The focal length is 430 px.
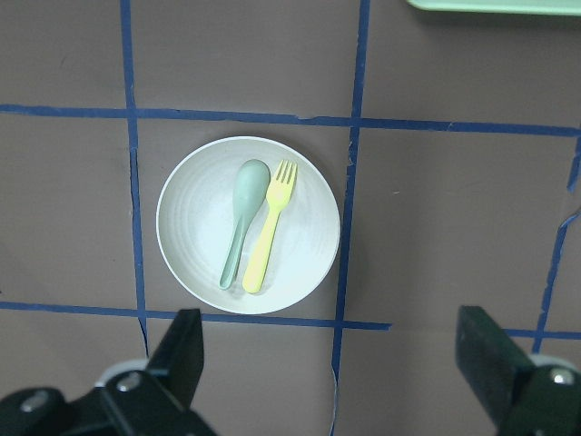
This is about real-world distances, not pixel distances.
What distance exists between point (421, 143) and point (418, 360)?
0.261m

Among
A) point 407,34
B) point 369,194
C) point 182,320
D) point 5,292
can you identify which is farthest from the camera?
point 5,292

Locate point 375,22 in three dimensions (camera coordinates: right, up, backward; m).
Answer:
(0.076, 0.192, -0.420)

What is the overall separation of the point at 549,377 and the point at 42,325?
1.874ft

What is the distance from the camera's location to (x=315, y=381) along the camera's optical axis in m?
0.530

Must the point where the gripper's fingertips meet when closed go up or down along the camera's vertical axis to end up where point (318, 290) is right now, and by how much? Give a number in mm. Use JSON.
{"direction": "down", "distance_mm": 48}

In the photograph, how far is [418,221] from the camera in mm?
472

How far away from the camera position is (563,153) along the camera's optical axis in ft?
1.470

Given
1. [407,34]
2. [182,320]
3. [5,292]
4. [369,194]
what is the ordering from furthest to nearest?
[5,292], [369,194], [407,34], [182,320]

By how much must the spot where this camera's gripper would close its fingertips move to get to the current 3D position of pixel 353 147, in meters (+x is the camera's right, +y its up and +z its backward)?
(0.048, 0.112, -0.295)

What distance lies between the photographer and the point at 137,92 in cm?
44.5

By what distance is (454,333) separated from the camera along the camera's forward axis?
52.0 cm

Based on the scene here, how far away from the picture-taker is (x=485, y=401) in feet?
0.402

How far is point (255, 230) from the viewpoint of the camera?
0.482 metres

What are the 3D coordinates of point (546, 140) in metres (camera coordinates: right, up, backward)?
(0.260, 0.080, -0.445)

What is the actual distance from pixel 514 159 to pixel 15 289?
59.1cm

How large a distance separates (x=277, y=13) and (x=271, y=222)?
21.2 centimetres

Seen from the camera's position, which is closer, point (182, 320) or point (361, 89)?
point (182, 320)

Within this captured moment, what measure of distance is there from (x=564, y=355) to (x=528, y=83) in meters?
0.325

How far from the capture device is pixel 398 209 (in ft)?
1.542

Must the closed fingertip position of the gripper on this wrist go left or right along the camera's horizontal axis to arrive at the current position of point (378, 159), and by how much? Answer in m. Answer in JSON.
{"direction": "right", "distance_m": 0.074}

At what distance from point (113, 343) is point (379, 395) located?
1.111 feet

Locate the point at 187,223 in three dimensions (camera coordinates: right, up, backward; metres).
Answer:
(-0.124, -0.008, -0.474)

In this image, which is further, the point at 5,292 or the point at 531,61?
the point at 5,292

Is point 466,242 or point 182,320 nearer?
point 182,320

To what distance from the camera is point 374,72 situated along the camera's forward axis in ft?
1.419

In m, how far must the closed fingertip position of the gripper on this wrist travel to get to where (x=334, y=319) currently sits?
0.361
